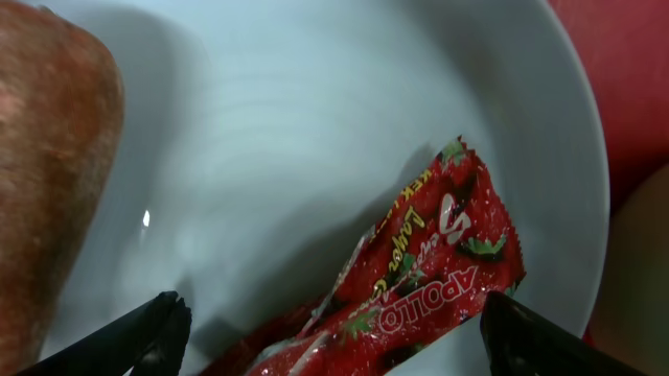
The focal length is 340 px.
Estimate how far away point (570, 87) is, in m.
0.087
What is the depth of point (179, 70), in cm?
8.8
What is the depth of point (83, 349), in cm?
6.2
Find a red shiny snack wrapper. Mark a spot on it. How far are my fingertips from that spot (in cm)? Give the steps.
Where the fingertips would meet: pixel (331, 309), depth ≈ 9.5 cm
Red shiny snack wrapper: pixel (437, 256), depth ≈ 9.5 cm
Forward = object depth - fingertip depth = 9.5 - 9.5 = 0.0 cm
Right of the fingertips ≈ 2.9 cm
Down from the fingertips ≈ -1.5 cm
Distance = sqrt(forward^2 + right^2 + down^2) = sqrt(0.0^2 + 2.9^2 + (-1.5)^2) = 3.3 cm
